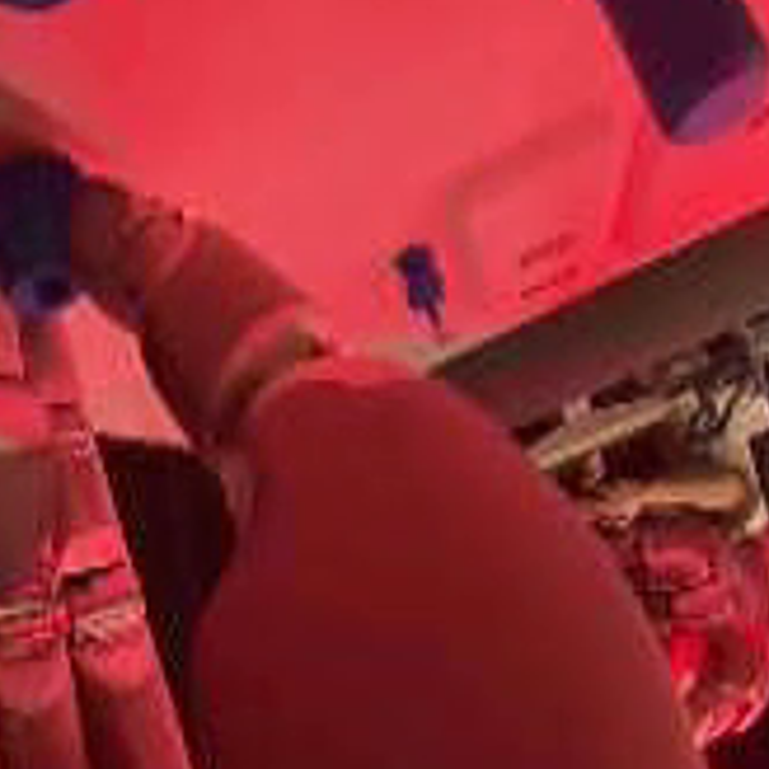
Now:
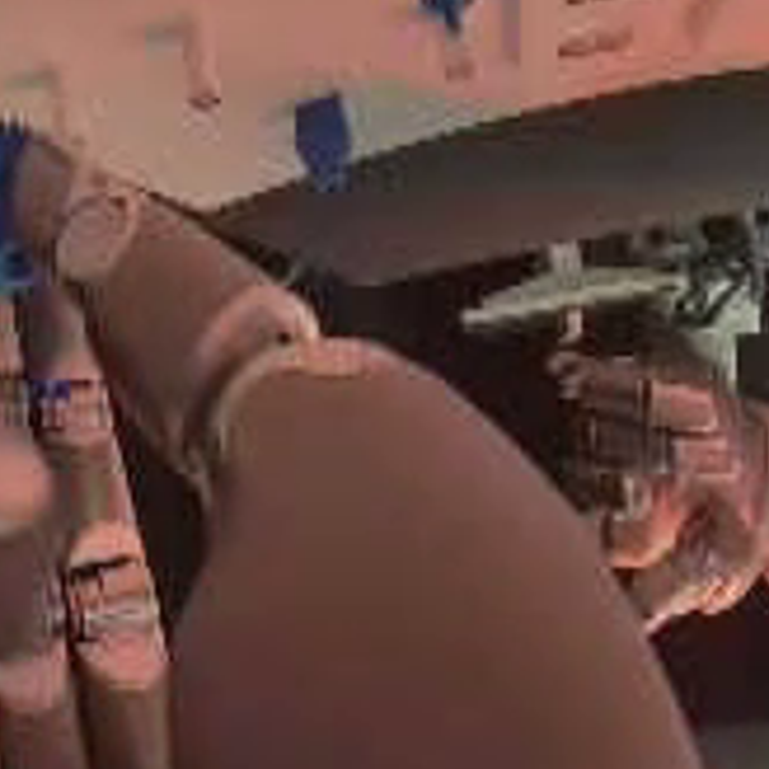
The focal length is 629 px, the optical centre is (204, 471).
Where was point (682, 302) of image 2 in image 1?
[694, 418]
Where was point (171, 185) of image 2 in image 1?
hidden
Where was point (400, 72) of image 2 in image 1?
[402, 337]
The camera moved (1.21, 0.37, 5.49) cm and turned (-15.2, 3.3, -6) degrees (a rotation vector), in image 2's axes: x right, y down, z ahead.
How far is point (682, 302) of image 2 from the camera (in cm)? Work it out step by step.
Match in image 1: (694, 418)
Lens distortion: too large to triangulate
Depth by eye ≈ 119.3 cm
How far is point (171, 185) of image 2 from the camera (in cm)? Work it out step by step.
Match in image 1: hidden, so can't triangulate
Depth by eye ≈ 27.5 cm
